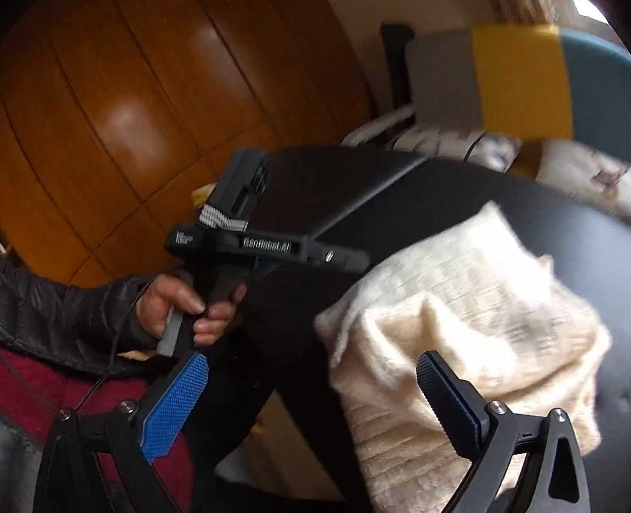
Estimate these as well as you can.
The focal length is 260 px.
estimated 3D distance, the spot at <243, 133> to the spot at <445, 107>: 0.983 m.
farther object (the spot at <314, 382> | the spot at <445, 107>): The spot at <445, 107>.
more distant of the spot at <314, 82> / the spot at <348, 444>: The spot at <314, 82>.
